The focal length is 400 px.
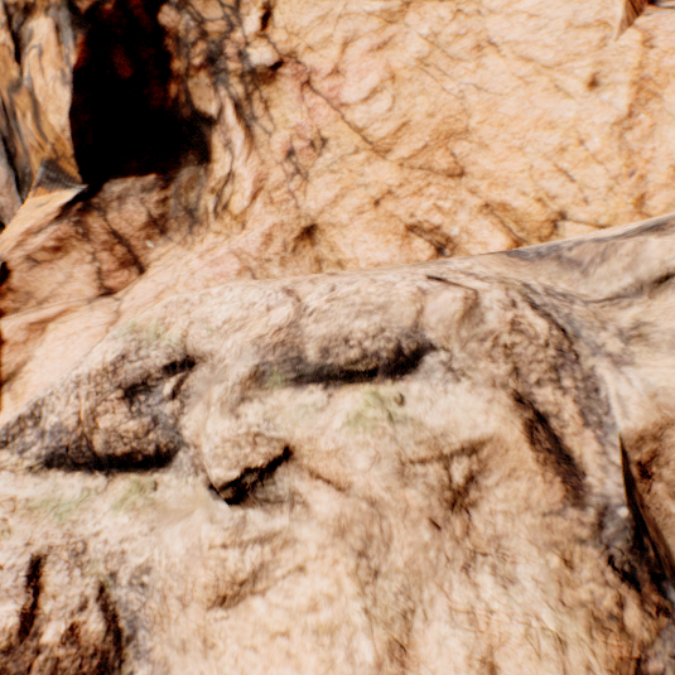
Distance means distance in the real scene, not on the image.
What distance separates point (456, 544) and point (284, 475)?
139 centimetres

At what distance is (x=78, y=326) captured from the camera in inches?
265

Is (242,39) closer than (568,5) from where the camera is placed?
No

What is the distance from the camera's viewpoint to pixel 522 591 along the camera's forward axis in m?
2.25

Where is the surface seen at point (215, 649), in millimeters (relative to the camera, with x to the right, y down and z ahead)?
(-924, 2355, 3052)

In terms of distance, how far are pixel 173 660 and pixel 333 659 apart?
6.13 feet

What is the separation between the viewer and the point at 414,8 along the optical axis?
9.62 m

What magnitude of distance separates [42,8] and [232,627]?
12.4m

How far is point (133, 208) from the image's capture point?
372 inches

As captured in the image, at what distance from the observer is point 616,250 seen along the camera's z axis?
2916mm

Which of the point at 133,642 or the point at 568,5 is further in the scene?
the point at 568,5

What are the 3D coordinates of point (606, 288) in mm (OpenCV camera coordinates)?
(1963, -361, 2943)

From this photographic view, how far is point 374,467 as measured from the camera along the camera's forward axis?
2.60 metres

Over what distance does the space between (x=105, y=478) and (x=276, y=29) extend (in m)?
10.3

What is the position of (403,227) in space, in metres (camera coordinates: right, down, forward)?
(1.25, -2.08, 7.64)

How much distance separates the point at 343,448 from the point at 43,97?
11.2m

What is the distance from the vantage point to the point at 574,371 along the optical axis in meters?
2.59

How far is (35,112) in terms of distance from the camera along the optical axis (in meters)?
9.35

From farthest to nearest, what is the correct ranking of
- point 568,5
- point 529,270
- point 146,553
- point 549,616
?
1. point 568,5
2. point 146,553
3. point 529,270
4. point 549,616

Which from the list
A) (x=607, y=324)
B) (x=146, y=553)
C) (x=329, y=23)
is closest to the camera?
(x=607, y=324)

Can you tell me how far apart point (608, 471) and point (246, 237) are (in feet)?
23.6

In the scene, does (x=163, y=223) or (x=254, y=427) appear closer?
(x=254, y=427)

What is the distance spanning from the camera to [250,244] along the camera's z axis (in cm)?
789
